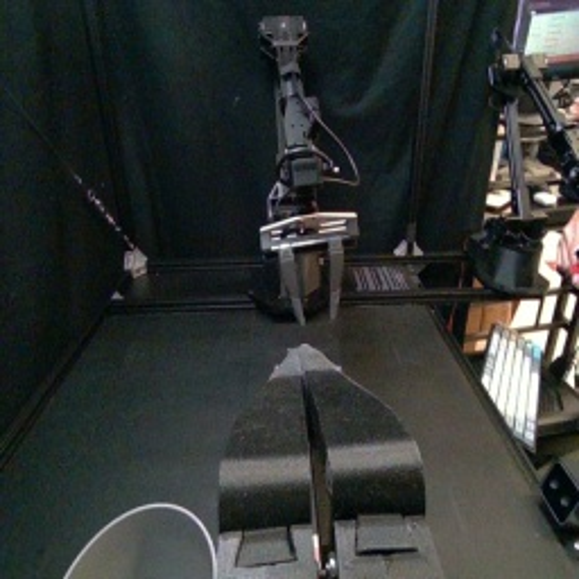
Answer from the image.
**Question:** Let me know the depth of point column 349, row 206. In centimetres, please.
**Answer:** 108.8 cm

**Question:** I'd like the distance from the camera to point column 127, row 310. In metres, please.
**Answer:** 0.920 m

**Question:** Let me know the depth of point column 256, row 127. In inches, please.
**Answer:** 39.1 in

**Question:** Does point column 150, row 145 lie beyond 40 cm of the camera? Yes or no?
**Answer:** Yes

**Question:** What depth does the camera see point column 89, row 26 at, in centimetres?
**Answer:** 87.3 cm

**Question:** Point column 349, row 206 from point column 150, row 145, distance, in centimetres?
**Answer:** 59.9 cm

